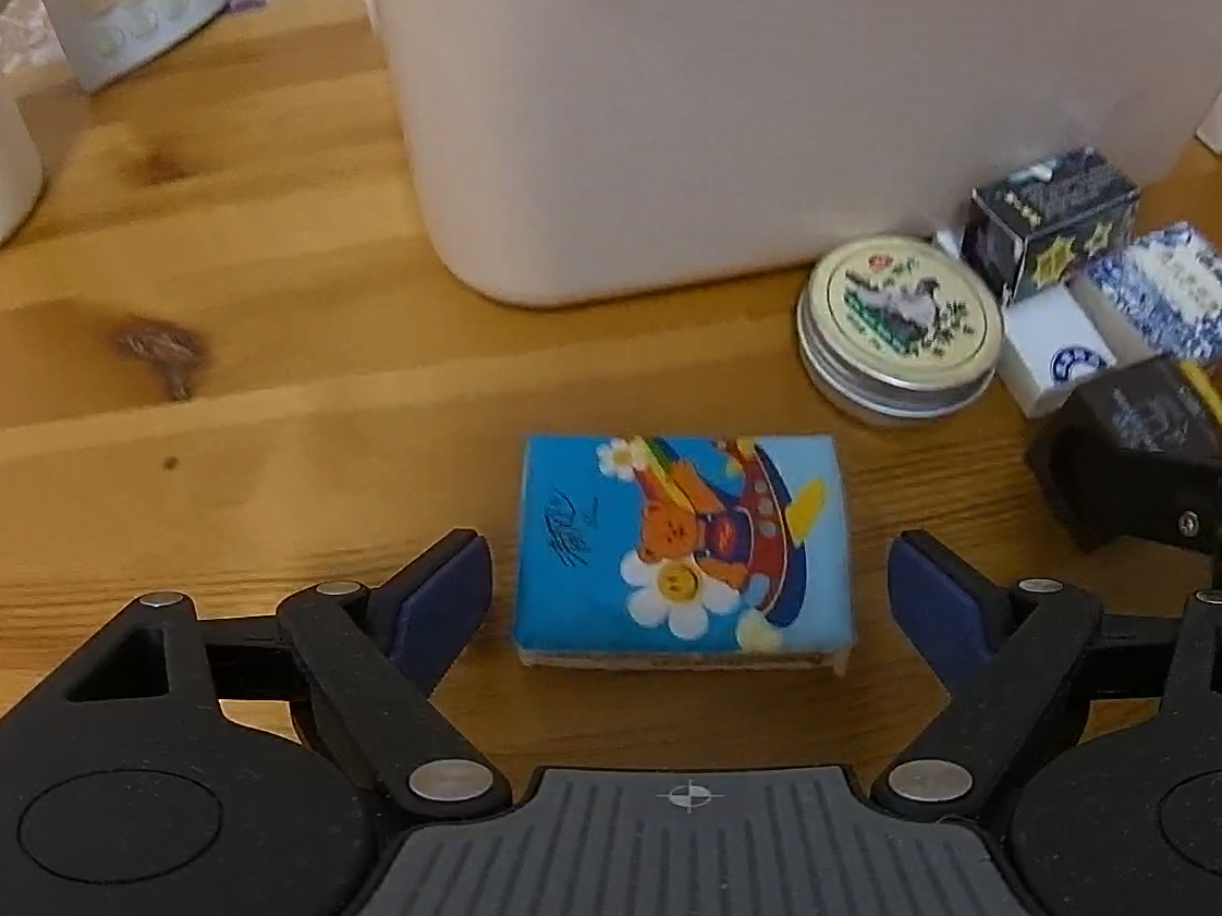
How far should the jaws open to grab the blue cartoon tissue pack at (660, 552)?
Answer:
About 5.8cm.
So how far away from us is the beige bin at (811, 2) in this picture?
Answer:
About 14.2cm.
